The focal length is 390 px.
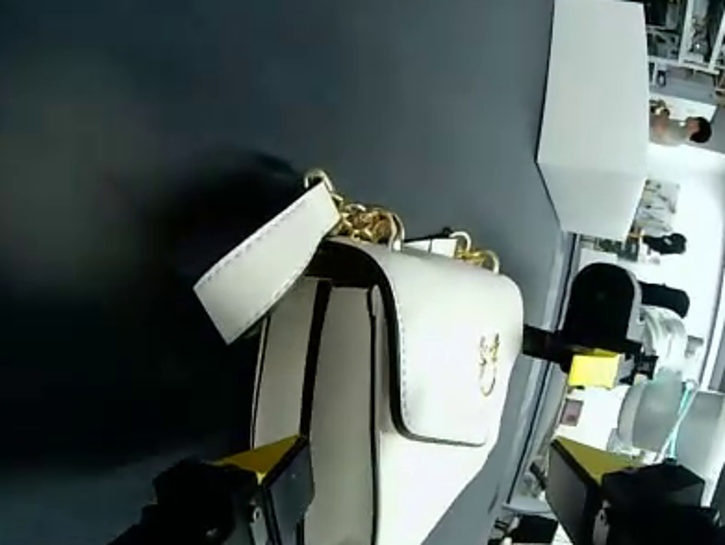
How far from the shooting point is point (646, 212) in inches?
163.67

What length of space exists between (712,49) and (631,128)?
3.866 meters

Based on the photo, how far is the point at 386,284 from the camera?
0.381 feet

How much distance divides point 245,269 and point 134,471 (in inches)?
3.22

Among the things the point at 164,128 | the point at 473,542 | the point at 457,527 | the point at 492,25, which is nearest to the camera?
the point at 164,128

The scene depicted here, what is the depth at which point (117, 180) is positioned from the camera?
0.093 metres

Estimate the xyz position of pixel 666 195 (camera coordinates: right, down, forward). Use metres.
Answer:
(3.944, -1.144, 3.992)

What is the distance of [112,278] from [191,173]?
40 mm

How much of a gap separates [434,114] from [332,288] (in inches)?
6.32

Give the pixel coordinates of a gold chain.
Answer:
[375,221]

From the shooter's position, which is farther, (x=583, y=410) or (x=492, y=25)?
(x=583, y=410)

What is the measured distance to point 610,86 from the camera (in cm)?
41.7

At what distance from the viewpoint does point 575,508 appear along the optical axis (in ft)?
0.240

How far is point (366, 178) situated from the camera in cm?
18.9

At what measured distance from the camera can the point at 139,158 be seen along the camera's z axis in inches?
3.84

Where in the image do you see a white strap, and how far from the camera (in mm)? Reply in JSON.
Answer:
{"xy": [266, 260], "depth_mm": 100}

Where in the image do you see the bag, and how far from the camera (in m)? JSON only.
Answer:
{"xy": [394, 405], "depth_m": 0.116}

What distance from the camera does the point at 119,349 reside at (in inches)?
3.95

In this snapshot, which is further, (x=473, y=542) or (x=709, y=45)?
(x=709, y=45)

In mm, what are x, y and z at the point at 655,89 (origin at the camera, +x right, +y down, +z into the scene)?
(2963, -2067, 2972)
